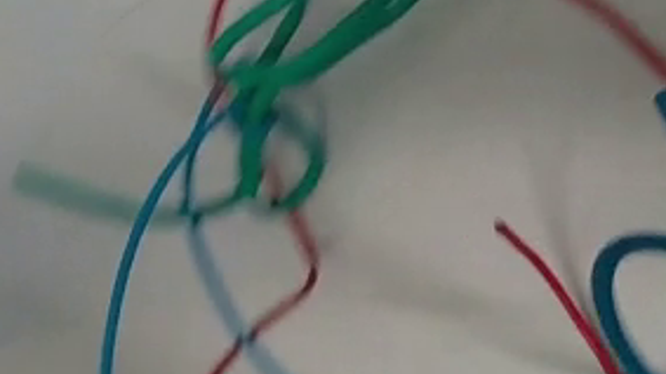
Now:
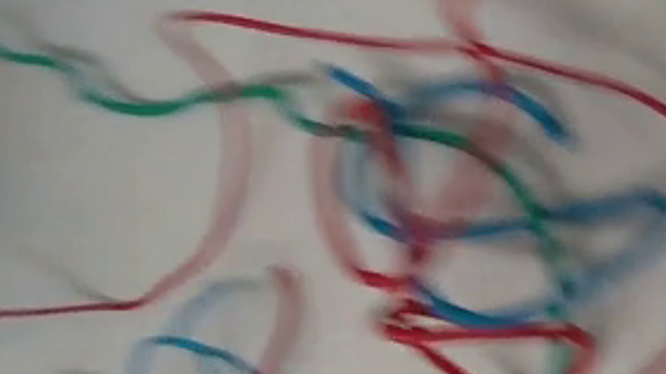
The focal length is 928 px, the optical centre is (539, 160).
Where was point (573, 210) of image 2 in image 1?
out of view
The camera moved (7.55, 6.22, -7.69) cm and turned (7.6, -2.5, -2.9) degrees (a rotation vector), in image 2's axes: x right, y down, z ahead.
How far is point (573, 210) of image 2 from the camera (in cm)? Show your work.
Same point in image 1: out of view, so can't triangulate
Estimated depth ≈ 19.0 cm
